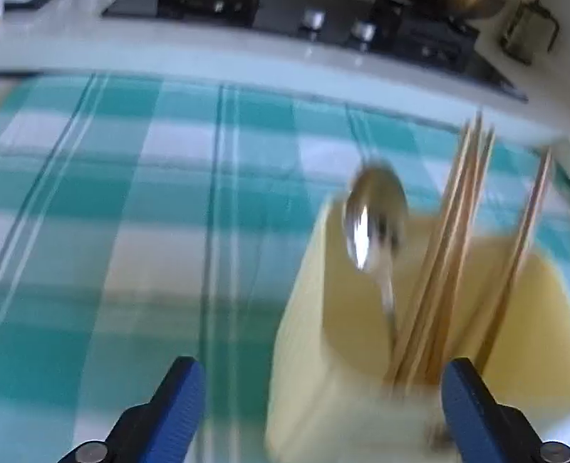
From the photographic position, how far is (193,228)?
378 mm

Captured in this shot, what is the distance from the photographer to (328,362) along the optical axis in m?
0.165

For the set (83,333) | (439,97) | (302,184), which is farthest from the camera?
(439,97)

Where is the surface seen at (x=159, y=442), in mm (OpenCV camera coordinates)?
(-27, 43, 81)

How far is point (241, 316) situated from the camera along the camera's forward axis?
0.323m

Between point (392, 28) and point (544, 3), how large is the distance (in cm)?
58.8

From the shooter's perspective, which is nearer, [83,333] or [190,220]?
[83,333]

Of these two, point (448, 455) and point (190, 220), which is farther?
point (190, 220)

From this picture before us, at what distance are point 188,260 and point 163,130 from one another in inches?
7.68

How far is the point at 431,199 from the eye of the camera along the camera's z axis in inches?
19.38

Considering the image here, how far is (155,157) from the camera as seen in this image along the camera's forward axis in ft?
1.444

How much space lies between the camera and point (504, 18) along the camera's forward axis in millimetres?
1030

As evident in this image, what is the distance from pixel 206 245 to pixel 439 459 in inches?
9.70

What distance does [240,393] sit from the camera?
276mm

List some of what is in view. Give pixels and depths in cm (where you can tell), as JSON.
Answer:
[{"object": "cream holder", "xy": [396, 351]}, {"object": "spoon", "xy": [376, 226], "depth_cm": 22.7}, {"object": "checked bench", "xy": [75, 223], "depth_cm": 35.2}]

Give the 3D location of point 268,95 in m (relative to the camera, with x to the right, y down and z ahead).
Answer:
(-0.024, -0.184, 0.574)

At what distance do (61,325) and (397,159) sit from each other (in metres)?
0.425

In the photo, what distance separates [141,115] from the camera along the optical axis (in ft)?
1.605
